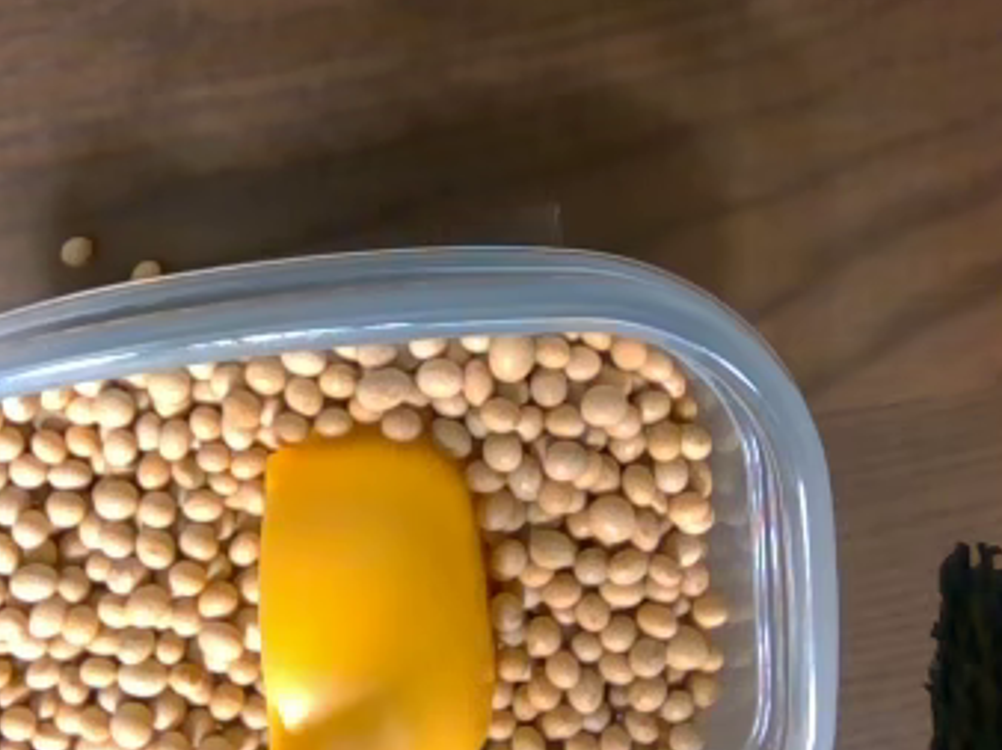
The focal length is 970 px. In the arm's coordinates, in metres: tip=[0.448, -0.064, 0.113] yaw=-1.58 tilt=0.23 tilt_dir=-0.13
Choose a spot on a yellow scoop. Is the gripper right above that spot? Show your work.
Yellow scoop: at (377, 629)
Going straight down, the gripper lands at: (408, 471)
Offset right in the image ≈ -0.006 m
Offset up in the image ≈ -0.024 m
Image right, in the arm's axes = (cos(yaw), sin(yaw)) = (cos(-1.58), sin(-1.58)) = (-0.009, -1.000)
Image up, in the arm's axes = (-sin(yaw), cos(yaw)) = (1.000, -0.009)
Move = offset right * image right + offset up * image up = -0.006 * (-0.009, -1.000) + (-0.024) * (1.000, -0.009) = (-0.024, 0.006) m
Target = tip + move = (0.448, -0.064) + (-0.024, 0.006) = (0.424, -0.058) m
Length of the move = sqrt((-0.024)^2 + 0.006^2) = 0.025 m
Lined up (within 0.02 m)? 0.025 >= 0.02, so no
